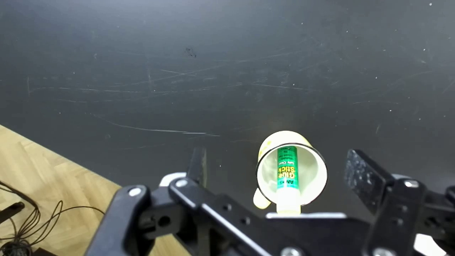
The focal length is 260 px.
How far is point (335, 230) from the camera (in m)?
0.089
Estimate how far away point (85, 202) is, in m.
1.388
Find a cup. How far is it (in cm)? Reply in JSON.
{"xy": [311, 173], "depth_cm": 38.7}
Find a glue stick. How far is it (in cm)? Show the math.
Location: (288, 192)
Opposite edges: (277, 180), (298, 180)
Size in pixels = 298 - 277 = 21 px
Physical size ~ 2.8 cm
Depth = focal length * physical size / size in pixels = 260 * 2.8 / 21 = 34.7 cm
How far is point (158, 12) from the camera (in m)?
0.399
